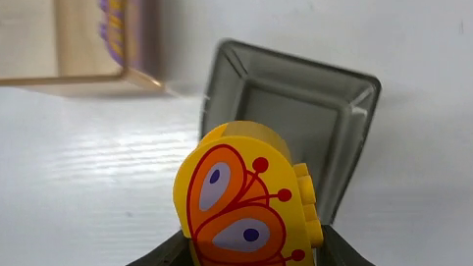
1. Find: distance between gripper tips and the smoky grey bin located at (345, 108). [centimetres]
approximately 12.5 cm
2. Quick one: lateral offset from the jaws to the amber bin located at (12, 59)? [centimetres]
left 14.0 cm
